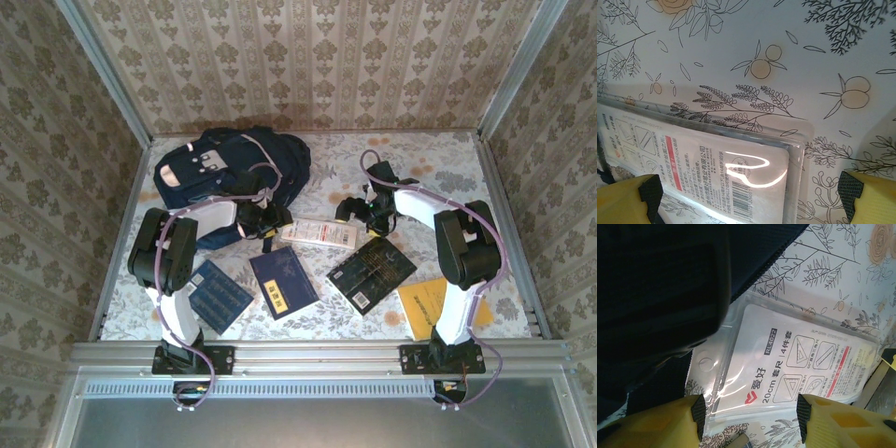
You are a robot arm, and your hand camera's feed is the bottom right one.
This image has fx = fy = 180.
Along the viewing direction, how far away is the ruler pack at 798,359?
Answer: Around 5.4 inches
Say the depth of point 710,393.
Answer: Around 4.2 inches
Compared to point 682,400, how much farther from the lens is point 738,416?
Answer: Around 1.5 inches
Does point 773,360 sit beyond the 3 inches mark from the camera? Answer yes or no.
Answer: Yes
